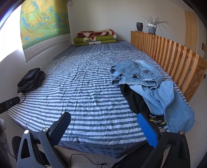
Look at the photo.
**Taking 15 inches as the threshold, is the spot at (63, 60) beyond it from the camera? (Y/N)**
Y

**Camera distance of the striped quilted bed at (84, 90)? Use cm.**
39.7 centimetres

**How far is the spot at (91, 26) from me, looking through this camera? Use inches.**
58.0 inches

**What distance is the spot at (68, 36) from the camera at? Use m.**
1.447 metres

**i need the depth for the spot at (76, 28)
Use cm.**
150.8 centimetres

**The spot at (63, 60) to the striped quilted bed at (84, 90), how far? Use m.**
0.660 metres

